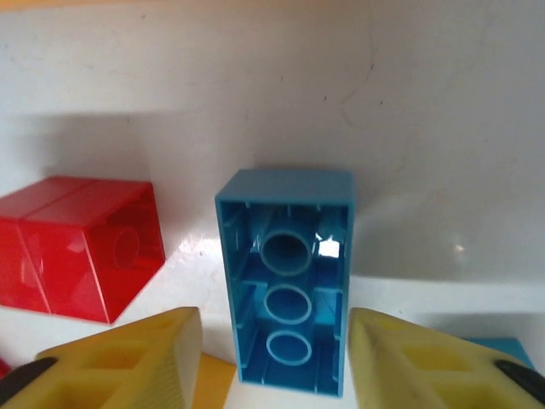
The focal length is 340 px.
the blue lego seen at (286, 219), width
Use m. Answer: My estimate is 0.030 meters.
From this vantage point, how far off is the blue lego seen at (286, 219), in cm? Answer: I'd say 7.9 centimeters.
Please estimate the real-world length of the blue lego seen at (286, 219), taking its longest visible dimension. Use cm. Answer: About 6.3 centimeters.
